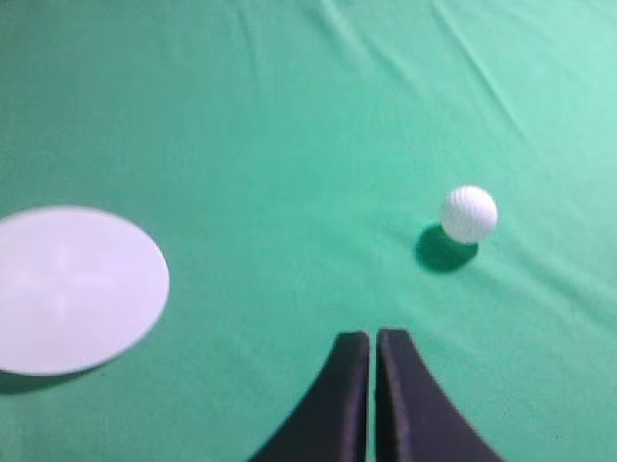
Is the fingertip distance to the white dimpled ball at (468, 214) shorter than 20 centimetres? Yes or no? -> No.
